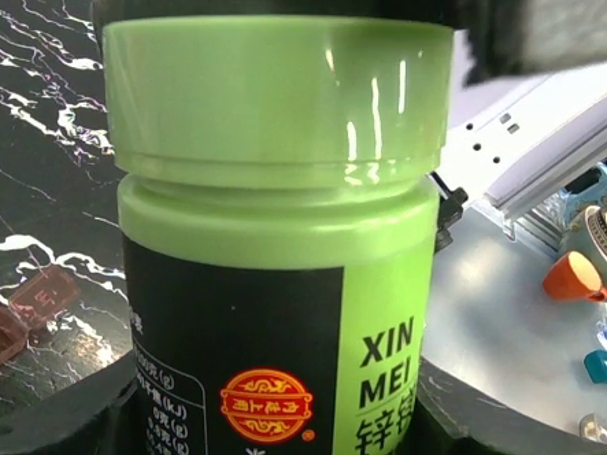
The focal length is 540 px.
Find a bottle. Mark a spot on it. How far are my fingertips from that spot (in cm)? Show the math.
Where the fingertips would meet: pixel (276, 336), depth ~ 14.9 cm
Bottle: pixel (278, 141), depth ~ 6.1 cm
Ahead = object depth - fingertip depth = 6.1 - 14.9 = -8.8 cm
Right of the fingertips ~ 0.1 cm
Down from the fingertips ~ -3.3 cm
Straight-line distance = sqrt(ahead**2 + right**2 + down**2) = sqrt((-8.8)**2 + 0.1**2 + (-3.3)**2) = 9.4 cm
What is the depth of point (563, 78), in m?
0.41
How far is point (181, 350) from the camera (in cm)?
7.4
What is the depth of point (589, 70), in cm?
40.3
